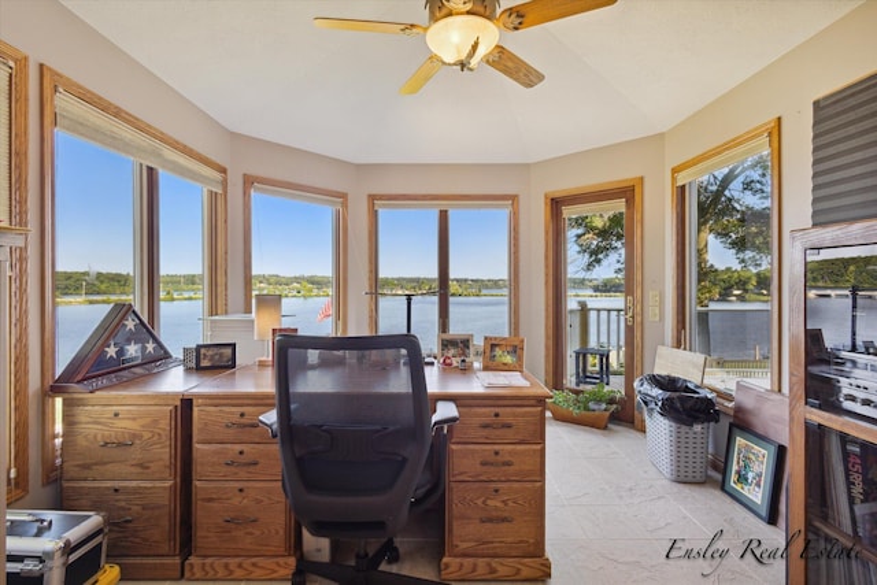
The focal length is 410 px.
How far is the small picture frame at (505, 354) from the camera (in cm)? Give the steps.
Endpoints: (482, 354), (524, 354)
Physical span ≈ 22.4 cm
Span in pixels = 524 − 482 = 42 px
Depth = focal length × physical span ÷ span in pixels = 410 × 22.4 ÷ 42 = 218.7 cm
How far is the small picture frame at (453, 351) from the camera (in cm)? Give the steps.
Endpoints: (438, 349), (472, 349)
Physical span ≈ 19.1 cm
Span in pixels = 472 − 438 = 34 px
Depth = focal length × physical span ÷ span in pixels = 410 × 19.1 ÷ 34 = 230.3 cm
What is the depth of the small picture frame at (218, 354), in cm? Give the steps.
Endpoints: (195, 357), (236, 356)
Physical span ≈ 22.6 cm
Span in pixels = √((236 − 195)² + (357 − 356)²) = 41 px
Depth = focal length × physical span ÷ span in pixels = 410 × 22.6 ÷ 41 = 226.0 cm
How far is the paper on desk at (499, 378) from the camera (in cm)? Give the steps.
Endpoints: (477, 379), (527, 379)
Physical span ≈ 24.0 cm
Span in pixels = 527 − 477 = 50 px
Depth = focal length × physical span ÷ span in pixels = 410 × 24.0 ÷ 50 = 196.8 cm
